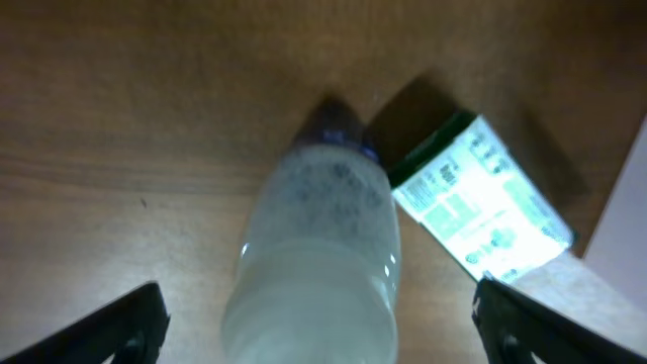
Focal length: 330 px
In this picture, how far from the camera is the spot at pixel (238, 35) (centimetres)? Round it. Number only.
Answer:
17
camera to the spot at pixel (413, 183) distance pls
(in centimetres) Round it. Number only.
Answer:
16
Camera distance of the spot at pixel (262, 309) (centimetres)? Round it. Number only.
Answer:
8
